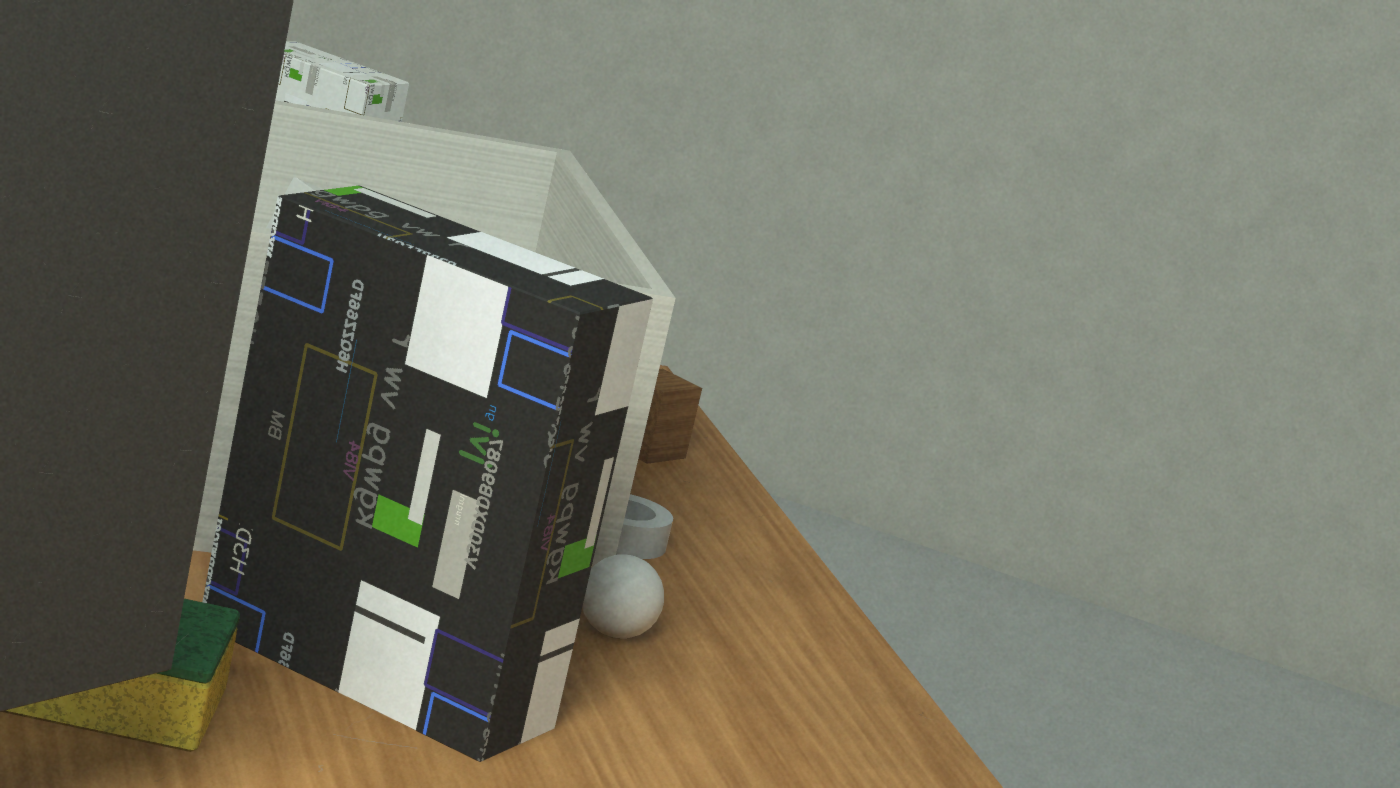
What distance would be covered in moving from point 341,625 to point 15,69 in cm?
41.1

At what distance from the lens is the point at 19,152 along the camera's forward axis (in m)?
0.895

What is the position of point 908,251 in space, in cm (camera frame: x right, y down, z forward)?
(33.1, -22.6, 425.3)

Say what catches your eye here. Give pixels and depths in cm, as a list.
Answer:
- ball (623, 596): 135.0 cm

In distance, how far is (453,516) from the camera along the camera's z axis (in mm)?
1187

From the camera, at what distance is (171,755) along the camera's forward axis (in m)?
1.139

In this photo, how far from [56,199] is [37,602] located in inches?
6.17

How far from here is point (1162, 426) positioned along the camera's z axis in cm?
416.7

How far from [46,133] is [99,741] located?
1.096 ft

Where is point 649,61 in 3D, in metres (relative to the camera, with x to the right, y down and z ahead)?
(-0.082, -0.538, 4.340)

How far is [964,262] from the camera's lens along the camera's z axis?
422.5 cm

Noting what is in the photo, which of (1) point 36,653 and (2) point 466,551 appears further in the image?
(2) point 466,551

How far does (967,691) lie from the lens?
12.428ft

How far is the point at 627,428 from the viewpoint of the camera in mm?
1389

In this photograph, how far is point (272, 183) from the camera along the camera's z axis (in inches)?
62.98

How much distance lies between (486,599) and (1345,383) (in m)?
3.067

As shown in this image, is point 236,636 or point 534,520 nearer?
point 534,520

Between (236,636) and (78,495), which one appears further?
(236,636)
